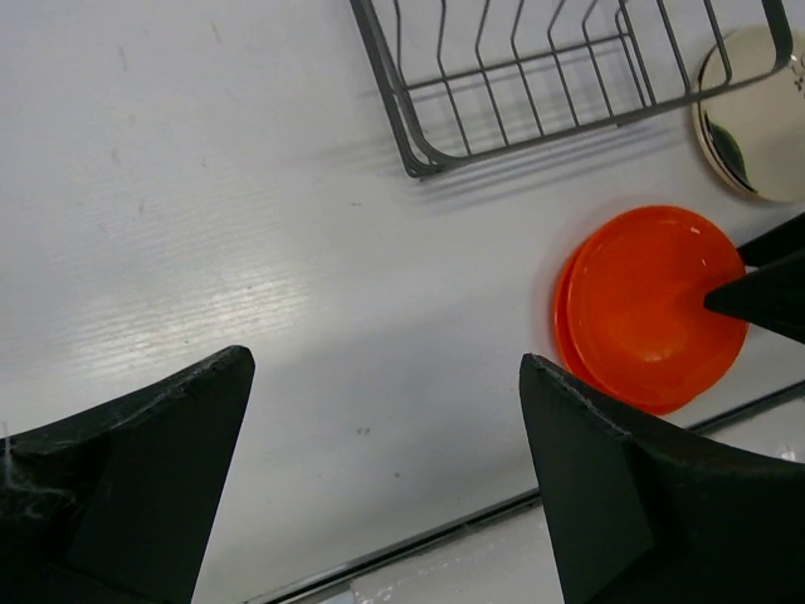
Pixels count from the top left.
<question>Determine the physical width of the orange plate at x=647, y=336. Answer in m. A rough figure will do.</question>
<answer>Best guess: 0.15 metres.</answer>
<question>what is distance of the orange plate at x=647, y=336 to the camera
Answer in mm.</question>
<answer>Roughly 388 millimetres from the viewpoint.</answer>
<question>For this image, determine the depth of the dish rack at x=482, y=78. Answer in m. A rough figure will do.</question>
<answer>Somewhere near 0.37 metres.</answer>
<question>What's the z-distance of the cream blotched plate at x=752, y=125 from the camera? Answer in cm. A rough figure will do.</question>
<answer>The cream blotched plate at x=752, y=125 sits about 42 centimetres away.</answer>
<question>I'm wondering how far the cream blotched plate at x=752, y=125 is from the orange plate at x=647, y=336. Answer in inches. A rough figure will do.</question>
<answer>Straight line: 8 inches.</answer>
